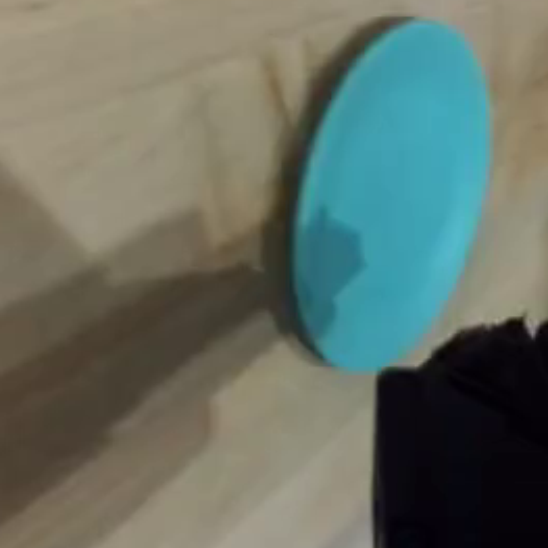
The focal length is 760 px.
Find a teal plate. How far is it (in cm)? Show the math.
Pixel: (390, 203)
Opposite edges: (349, 370), (433, 24)
Size in the image = sqrt((433 - 349)**2 + (370 - 24)**2) = 356 px
Physical size ~ 11.2 cm
Distance = focal length * physical size / size in the image = 760 * 11.2 / 356 = 23.9 cm
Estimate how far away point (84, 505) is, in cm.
17.6
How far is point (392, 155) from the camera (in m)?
0.241
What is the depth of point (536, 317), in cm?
42.4
